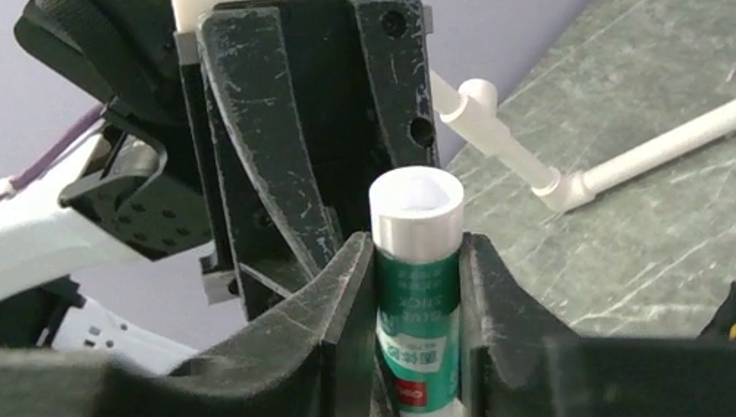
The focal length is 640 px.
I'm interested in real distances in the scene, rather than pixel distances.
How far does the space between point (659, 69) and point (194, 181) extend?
0.55m

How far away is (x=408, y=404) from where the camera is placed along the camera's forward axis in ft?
0.51

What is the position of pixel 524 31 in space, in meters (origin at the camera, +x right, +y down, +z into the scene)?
(0.211, -0.239, 0.831)

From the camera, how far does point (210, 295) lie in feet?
0.72

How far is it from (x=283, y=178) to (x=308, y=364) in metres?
0.10

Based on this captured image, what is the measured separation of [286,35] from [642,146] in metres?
0.49

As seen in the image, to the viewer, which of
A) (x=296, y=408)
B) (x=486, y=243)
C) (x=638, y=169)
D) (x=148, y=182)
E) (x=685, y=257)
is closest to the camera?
(x=296, y=408)

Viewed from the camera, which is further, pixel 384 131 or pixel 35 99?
pixel 35 99

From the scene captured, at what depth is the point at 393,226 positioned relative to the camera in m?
0.13

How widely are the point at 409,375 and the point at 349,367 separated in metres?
0.05

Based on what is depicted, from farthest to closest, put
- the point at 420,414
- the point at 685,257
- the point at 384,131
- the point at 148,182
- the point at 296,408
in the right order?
the point at 685,257, the point at 148,182, the point at 384,131, the point at 420,414, the point at 296,408

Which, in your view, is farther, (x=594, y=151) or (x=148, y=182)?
(x=594, y=151)

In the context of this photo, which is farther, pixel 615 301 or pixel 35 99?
pixel 35 99

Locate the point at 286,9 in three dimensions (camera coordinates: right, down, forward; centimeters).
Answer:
(-2.3, -5.7, 18.5)

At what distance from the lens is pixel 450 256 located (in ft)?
0.44

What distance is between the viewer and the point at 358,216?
0.19 m

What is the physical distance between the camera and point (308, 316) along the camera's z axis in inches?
3.81

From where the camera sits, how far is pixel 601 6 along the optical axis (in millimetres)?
788

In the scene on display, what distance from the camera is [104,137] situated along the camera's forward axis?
340 mm

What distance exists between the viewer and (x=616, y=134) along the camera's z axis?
655 mm

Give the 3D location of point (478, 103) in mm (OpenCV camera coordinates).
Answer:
(101, -95, 565)

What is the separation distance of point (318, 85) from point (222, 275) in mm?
73

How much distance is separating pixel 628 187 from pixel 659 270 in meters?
0.10
